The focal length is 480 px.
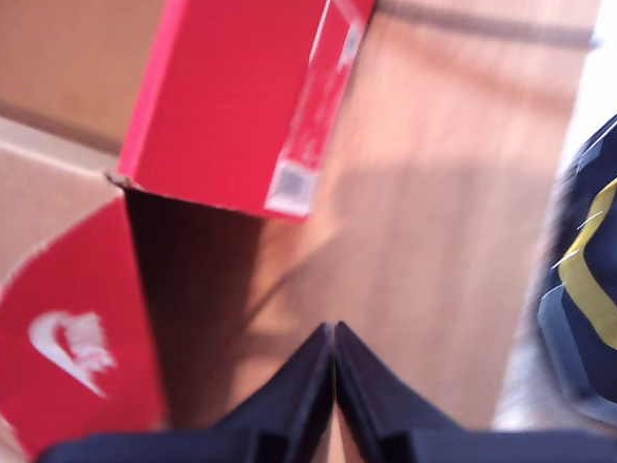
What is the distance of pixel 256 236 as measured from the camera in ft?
0.771

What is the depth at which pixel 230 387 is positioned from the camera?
229 millimetres

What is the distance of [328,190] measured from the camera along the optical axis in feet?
0.733

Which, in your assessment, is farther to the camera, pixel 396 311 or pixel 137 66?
pixel 137 66

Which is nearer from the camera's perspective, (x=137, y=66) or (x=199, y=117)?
(x=199, y=117)

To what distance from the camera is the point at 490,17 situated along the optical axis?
0.199 metres

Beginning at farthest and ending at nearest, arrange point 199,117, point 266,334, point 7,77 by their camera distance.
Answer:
point 7,77
point 266,334
point 199,117

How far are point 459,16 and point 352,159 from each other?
0.076m

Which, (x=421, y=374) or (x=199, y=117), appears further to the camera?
(x=421, y=374)

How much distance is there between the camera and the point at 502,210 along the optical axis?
18.9cm

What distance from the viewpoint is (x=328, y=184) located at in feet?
0.735

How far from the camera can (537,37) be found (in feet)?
0.622

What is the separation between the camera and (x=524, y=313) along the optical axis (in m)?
0.179

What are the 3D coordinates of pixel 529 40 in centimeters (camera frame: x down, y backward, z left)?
(-7.7, -19.1, -8.9)

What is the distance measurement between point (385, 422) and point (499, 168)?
140mm

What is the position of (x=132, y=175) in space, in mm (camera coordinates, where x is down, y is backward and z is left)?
(-13, -116, 42)

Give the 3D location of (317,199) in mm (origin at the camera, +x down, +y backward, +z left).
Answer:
(-15, -225, -5)

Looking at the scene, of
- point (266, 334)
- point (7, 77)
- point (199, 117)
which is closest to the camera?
point (199, 117)

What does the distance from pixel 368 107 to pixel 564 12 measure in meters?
0.085

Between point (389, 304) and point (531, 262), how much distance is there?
2.32 inches

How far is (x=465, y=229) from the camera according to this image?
0.640 feet

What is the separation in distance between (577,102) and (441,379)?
11.9 cm

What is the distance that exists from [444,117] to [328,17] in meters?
0.066
